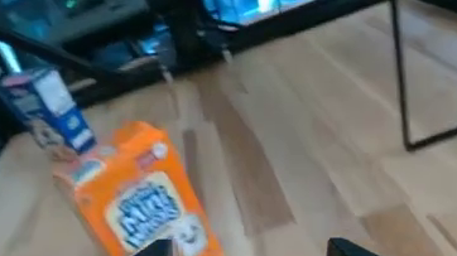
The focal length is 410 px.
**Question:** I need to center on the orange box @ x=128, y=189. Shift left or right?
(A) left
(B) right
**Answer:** (A) left

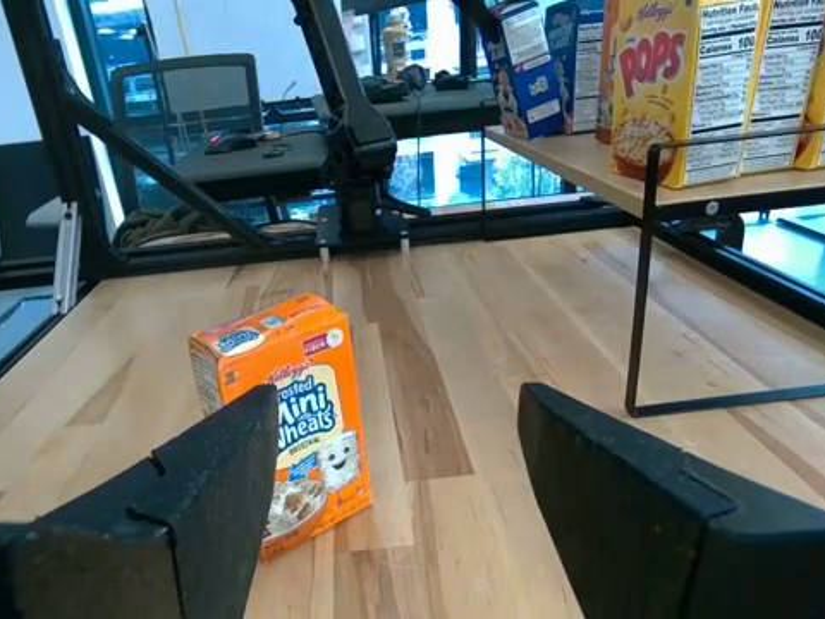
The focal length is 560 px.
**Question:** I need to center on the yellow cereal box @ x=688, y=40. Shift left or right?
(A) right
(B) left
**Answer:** (A) right

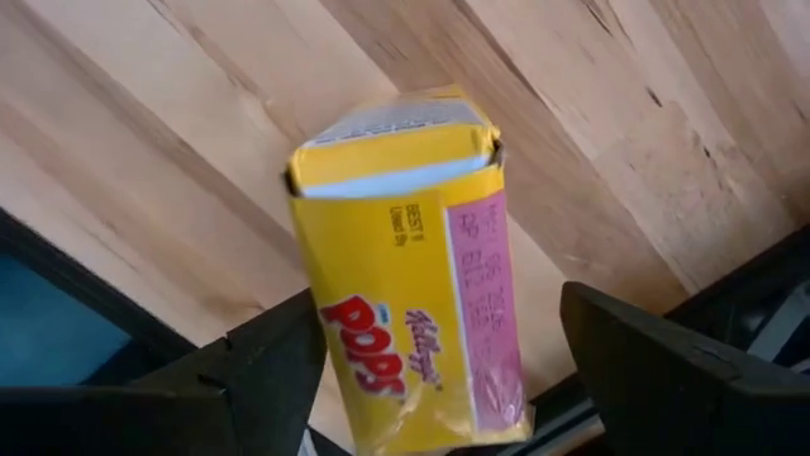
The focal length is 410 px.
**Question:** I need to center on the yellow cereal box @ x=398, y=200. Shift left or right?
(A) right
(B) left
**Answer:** (B) left

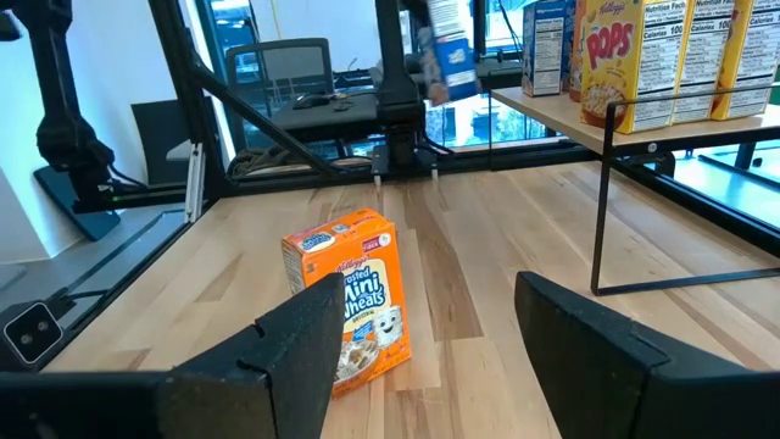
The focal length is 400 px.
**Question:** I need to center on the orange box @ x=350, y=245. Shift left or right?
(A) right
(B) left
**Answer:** (B) left

